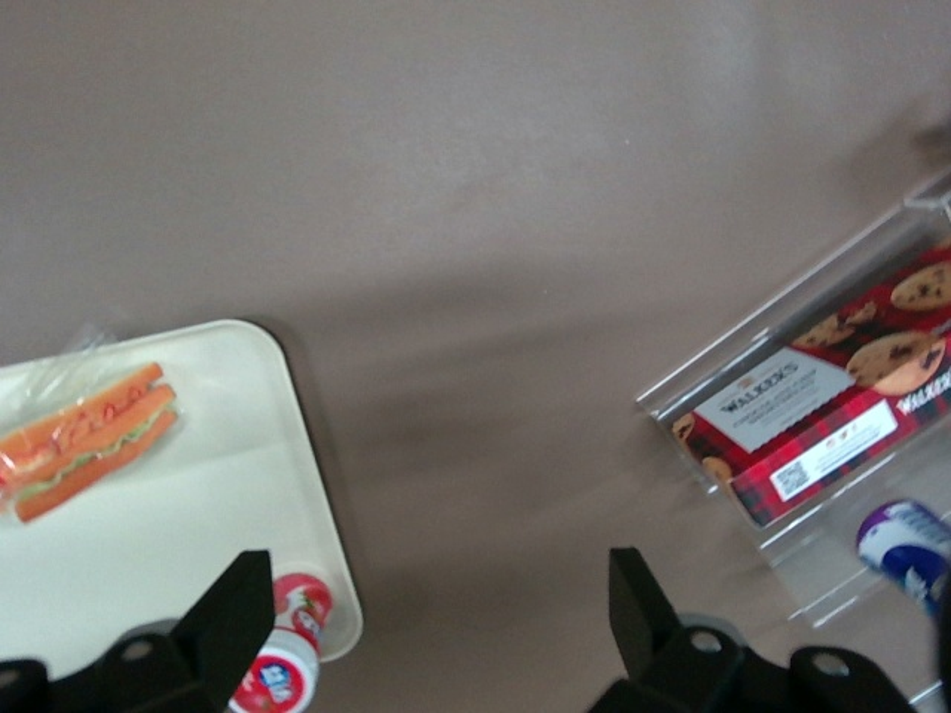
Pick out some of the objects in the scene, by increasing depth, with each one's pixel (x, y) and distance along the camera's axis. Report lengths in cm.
red cookie box: [829, 398]; 31.3 cm
red and white bottle: [283, 676]; 34.7 cm
white tray: [238, 470]; 40.3 cm
clear plastic container: [810, 545]; 45.2 cm

